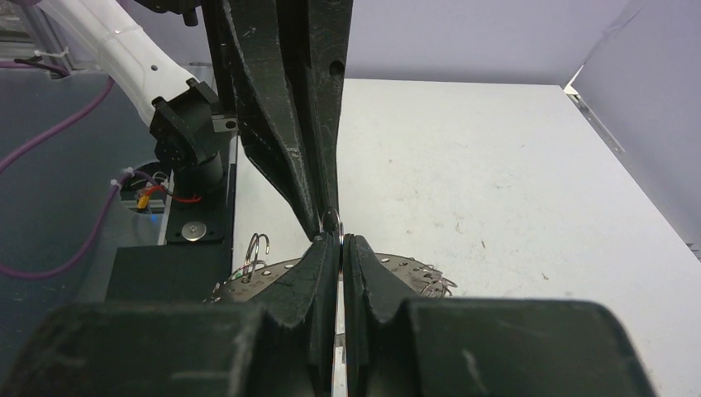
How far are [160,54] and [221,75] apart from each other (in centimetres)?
26.2

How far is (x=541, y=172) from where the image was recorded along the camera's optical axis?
0.628 metres

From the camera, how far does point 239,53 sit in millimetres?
149

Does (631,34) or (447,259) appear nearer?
(447,259)

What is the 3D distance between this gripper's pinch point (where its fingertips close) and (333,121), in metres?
0.058

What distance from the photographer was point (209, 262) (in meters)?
0.434

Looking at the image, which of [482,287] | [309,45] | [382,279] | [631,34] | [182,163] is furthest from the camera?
[631,34]

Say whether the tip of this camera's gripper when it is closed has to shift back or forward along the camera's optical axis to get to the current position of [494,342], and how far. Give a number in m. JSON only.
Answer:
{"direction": "back", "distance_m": 0.117}

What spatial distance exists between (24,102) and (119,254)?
34.2cm

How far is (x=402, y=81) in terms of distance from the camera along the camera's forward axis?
73.9 cm

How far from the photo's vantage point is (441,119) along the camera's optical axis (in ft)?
2.226

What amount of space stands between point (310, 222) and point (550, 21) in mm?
765

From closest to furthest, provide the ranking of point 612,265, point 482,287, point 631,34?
point 482,287 < point 612,265 < point 631,34

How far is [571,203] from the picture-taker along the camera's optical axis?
1.940 ft

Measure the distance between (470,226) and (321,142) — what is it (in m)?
0.418

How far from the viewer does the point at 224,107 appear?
200mm

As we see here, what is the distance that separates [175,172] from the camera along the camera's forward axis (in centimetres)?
45.7

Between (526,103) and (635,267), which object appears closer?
(635,267)

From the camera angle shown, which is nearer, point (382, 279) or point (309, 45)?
point (382, 279)

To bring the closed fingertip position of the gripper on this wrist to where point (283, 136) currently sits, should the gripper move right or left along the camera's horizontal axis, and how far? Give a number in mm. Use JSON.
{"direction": "left", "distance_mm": 26}

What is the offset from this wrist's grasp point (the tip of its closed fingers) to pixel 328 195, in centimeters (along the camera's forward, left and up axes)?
(2.0, 0.6, 1.9)

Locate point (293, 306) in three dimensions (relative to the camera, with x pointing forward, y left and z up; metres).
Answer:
(0.075, 0.012, -0.023)

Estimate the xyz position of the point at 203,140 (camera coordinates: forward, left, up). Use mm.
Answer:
(397, 160, 64)

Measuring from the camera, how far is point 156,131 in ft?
1.306

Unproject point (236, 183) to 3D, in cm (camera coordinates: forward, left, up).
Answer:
(51.9, 16.1, 2.1)

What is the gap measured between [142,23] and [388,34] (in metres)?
0.432

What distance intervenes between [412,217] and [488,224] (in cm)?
11.7
